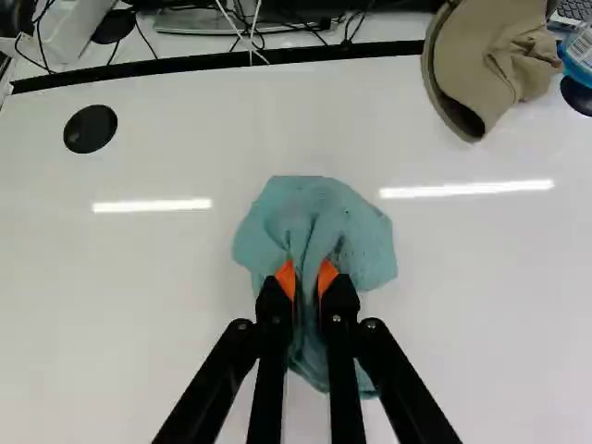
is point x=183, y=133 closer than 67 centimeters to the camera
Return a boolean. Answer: true
